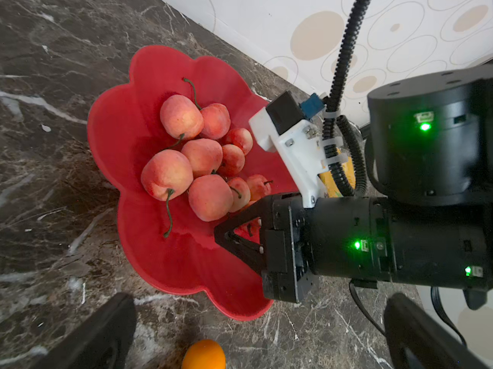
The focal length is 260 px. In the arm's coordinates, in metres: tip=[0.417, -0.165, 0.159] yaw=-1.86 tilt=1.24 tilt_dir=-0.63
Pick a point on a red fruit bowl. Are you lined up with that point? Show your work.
Red fruit bowl: at (133, 111)
Spot straight below the gripper: (112, 332)
Gap right in the picture: about -0.043 m, after correcting for the viewing angle (in raw pixels, the point is right of the landing spot)
Gap up in the picture: about 0.146 m
Picture right, in the arm's axes = (cos(yaw), sin(yaw)) = (cos(-1.86), sin(-1.86)) = (-0.285, -0.958)
Picture up, in the arm's axes = (-sin(yaw), cos(yaw)) = (0.958, -0.285)
Move = gap right * picture right + gap up * picture up = -0.043 * (-0.285, -0.958) + 0.146 * (0.958, -0.285) = (0.152, 0.000) m
New position = tip + move = (0.417, -0.165) + (0.152, 0.000) = (0.569, -0.165) m
Distance to move = sqrt(0.152^2 + 0.000^2) = 0.152 m
Lined up (within 0.02 m)? 0.152 >= 0.02, so no
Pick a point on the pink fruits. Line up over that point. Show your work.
Pink fruits: at (201, 157)
Spot straight below the gripper: (112, 332)
Gap right in the picture: about 0.025 m
Gap up in the picture: about 0.133 m
Picture right, in the arm's axes = (cos(yaw), sin(yaw)) = (cos(-1.86), sin(-1.86)) = (-0.285, -0.958)
Picture up, in the arm's axes = (-sin(yaw), cos(yaw)) = (0.958, -0.285)
Move = gap right * picture right + gap up * picture up = 0.025 * (-0.285, -0.958) + 0.133 * (0.958, -0.285) = (0.120, -0.062) m
New position = tip + move = (0.417, -0.165) + (0.120, -0.062) = (0.537, -0.227) m
Distance to move = sqrt(0.120^2 + (-0.062)^2) = 0.135 m
Lined up before the move (within 0.02 m)? 0.135 >= 0.02, so no
